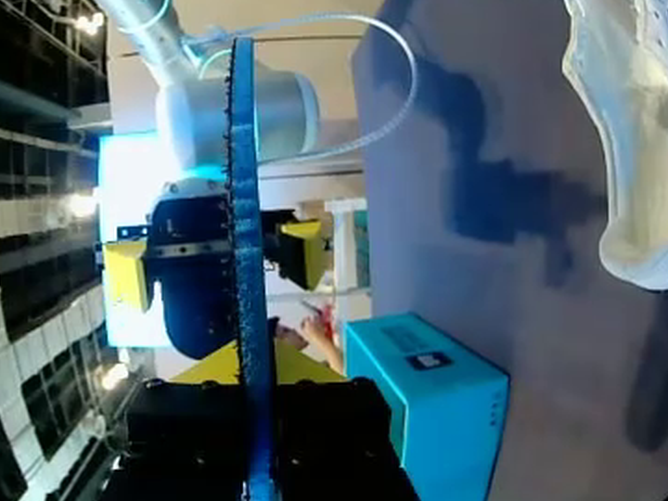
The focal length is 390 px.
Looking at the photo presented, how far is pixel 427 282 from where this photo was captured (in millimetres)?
700

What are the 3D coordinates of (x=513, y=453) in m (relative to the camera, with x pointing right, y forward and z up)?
(0.239, 0.420, -0.265)

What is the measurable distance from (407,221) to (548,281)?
421 mm

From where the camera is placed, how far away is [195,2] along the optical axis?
1.855 m

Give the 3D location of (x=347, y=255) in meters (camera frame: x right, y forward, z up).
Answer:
(0.069, 1.944, -0.024)

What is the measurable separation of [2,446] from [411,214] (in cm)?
583.6

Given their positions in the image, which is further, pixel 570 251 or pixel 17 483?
pixel 17 483

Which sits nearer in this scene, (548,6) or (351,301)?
(548,6)

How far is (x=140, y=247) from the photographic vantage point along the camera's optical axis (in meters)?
0.213

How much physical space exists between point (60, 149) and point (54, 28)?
199.6 centimetres

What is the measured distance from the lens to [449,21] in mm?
476

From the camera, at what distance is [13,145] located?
383.8cm

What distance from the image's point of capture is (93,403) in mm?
5767

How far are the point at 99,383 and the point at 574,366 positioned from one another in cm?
753.6

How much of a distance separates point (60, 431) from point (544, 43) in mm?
7041

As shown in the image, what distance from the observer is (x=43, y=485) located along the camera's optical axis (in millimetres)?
4059

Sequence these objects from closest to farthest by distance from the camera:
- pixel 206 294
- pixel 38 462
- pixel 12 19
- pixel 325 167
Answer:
pixel 206 294 → pixel 325 167 → pixel 12 19 → pixel 38 462

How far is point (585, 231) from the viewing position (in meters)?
0.311

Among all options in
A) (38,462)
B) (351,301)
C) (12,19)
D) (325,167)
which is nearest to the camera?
(351,301)

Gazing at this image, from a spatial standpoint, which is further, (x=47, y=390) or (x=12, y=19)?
(x=47, y=390)

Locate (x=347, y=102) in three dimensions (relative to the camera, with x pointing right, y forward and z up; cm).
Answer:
(9.8, 216.2, 84.4)

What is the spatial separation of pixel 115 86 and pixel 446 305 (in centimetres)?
208.3

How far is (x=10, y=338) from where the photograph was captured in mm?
3815
